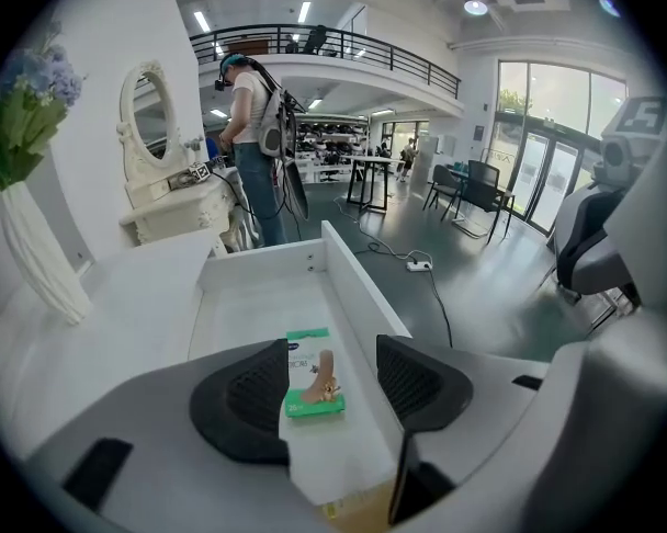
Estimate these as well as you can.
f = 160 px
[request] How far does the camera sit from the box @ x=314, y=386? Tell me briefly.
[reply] Estimated at 0.183 metres.
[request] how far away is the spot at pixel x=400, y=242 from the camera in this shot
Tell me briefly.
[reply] Around 1.716 metres.
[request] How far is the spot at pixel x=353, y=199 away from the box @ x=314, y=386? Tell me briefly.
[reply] 2.836 metres
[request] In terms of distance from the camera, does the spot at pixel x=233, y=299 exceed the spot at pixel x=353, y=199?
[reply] Nope
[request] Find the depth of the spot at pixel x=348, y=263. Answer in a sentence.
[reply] The camera is 0.236 metres from the spot at pixel x=348, y=263.
